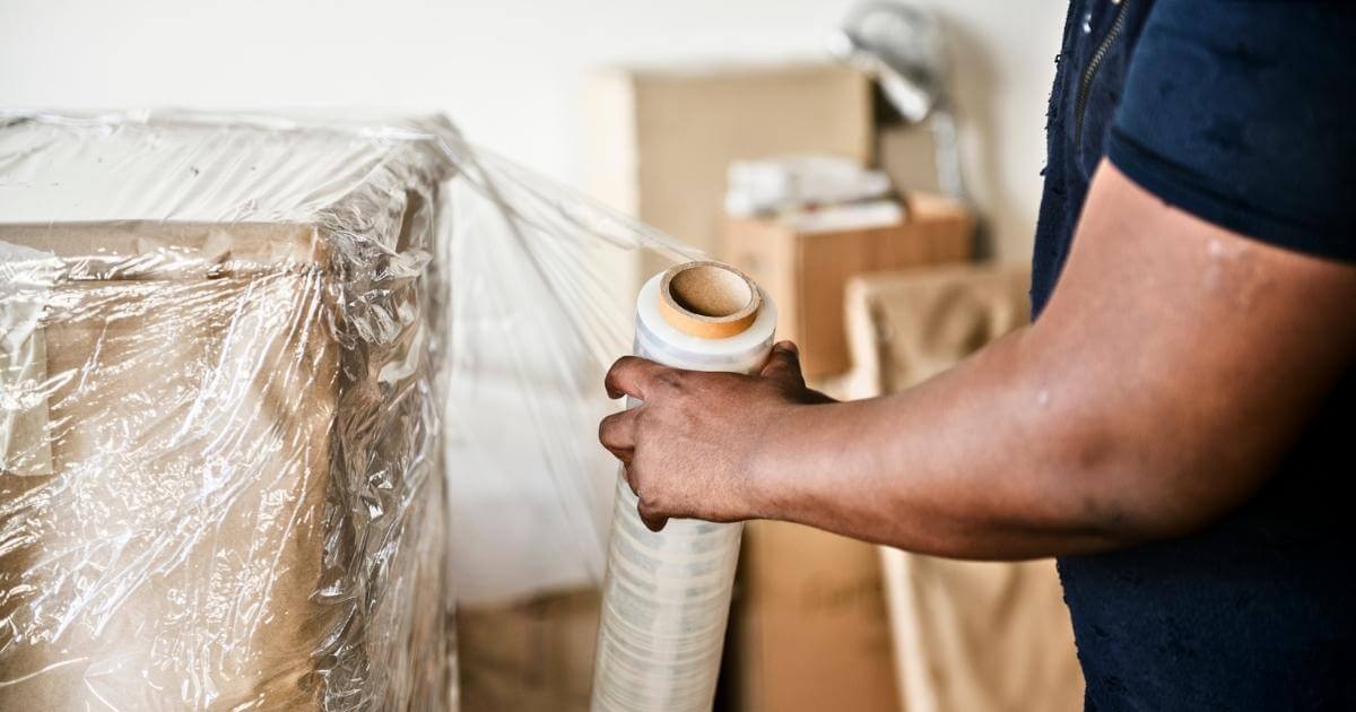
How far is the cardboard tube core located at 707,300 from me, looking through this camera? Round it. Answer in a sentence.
The cardboard tube core located at 707,300 lies at roughly 0.71 m from the camera.
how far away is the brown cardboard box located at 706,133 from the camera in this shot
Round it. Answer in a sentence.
The camera is separated from the brown cardboard box located at 706,133 by 1.84 m.
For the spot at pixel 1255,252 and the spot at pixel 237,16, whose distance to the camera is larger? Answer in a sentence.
Ranking the spot at pixel 1255,252 and the spot at pixel 237,16 by depth, the farther comes out as the spot at pixel 237,16.
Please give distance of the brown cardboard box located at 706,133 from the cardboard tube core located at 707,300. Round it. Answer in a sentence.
Measured point to point, the brown cardboard box located at 706,133 and the cardboard tube core located at 707,300 are 1.16 m apart.
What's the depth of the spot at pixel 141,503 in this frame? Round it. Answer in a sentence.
The camera is separated from the spot at pixel 141,503 by 0.66 m.
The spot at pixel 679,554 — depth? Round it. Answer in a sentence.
The spot at pixel 679,554 has a depth from the camera of 0.73 m.
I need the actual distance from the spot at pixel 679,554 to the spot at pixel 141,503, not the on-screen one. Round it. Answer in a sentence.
The distance separating the spot at pixel 679,554 and the spot at pixel 141,503 is roughly 0.29 m.
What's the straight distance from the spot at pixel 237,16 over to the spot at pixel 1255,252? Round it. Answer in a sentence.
The spot at pixel 237,16 and the spot at pixel 1255,252 are 1.44 m apart.
